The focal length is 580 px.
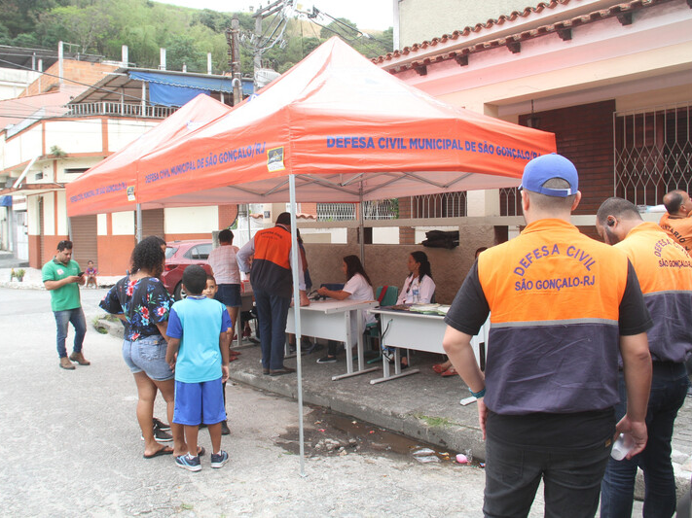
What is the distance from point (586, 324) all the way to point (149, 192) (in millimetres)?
5392

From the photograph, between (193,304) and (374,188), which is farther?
(374,188)

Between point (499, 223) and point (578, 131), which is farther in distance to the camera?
point (578, 131)

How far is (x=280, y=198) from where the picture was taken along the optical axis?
9.02 m

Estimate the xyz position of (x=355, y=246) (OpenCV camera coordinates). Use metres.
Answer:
(0.16, -0.21, 9.45)

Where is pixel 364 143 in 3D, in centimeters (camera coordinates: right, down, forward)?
(15, -92, 459)

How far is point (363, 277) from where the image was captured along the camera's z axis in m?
7.31

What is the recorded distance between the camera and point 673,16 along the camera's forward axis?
696 centimetres

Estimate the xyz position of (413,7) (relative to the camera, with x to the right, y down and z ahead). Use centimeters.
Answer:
(147, -553, 1272)

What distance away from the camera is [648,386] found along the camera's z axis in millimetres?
2267

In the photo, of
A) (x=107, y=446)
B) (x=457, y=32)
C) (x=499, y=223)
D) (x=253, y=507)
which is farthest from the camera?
(x=457, y=32)

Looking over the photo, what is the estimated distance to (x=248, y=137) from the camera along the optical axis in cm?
476

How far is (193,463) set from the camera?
4301 millimetres

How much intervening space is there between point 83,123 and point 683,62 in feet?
71.2

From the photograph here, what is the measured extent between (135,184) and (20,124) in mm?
24424

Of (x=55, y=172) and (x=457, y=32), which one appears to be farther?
(x=55, y=172)

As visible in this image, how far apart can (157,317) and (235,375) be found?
3050mm

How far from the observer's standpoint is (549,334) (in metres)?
2.09

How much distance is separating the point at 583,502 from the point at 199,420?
9.60ft

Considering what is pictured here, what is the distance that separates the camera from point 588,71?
7.90 meters

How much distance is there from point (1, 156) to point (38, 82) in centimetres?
882

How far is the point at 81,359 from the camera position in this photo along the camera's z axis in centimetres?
799

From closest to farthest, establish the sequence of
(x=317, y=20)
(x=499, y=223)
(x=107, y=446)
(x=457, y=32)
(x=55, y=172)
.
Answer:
1. (x=107, y=446)
2. (x=499, y=223)
3. (x=457, y=32)
4. (x=317, y=20)
5. (x=55, y=172)
